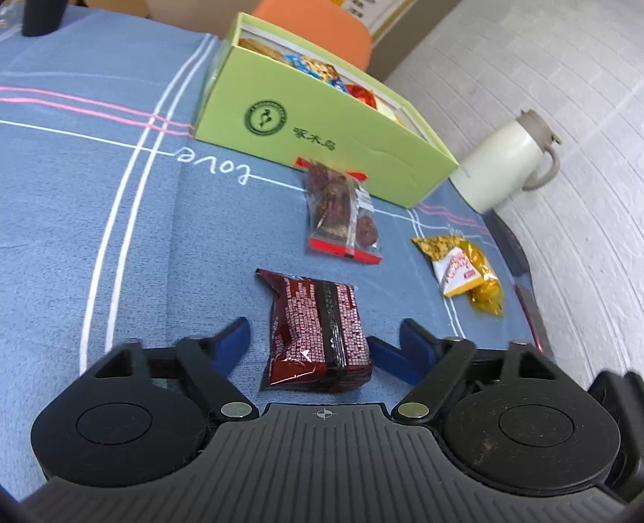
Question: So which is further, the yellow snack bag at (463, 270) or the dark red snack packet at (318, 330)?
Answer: The yellow snack bag.

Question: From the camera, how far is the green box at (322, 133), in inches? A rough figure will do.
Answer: 10 inches.

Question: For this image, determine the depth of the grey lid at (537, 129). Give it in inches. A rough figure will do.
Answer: 19 inches.

